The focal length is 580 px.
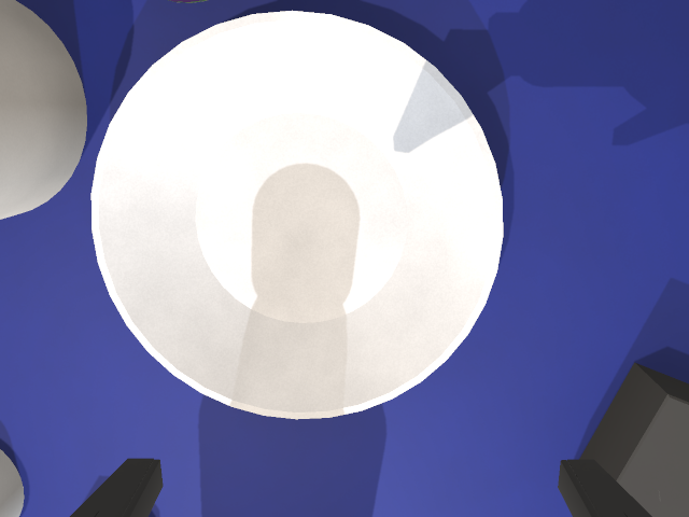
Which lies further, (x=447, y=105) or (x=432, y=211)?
(x=432, y=211)

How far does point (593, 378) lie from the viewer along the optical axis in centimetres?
25.4

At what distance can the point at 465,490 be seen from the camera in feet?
0.887

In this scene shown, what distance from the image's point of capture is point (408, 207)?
235mm

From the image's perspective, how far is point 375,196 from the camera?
235 mm

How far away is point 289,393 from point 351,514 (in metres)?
0.079

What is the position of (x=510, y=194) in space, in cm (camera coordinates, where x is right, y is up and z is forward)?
(6.7, 2.6, 23.6)

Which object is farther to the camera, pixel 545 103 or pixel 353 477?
pixel 353 477

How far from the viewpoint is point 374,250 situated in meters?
0.241

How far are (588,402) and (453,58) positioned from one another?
15.8 cm

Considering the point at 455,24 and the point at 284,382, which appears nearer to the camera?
the point at 455,24

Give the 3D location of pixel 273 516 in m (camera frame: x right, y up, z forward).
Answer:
(-0.034, -0.123, 0.278)

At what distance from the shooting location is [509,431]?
0.859ft

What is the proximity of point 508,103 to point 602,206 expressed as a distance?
0.186 feet

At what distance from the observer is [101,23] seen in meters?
0.228

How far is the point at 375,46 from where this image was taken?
20.4cm

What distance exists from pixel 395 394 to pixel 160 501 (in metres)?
0.133
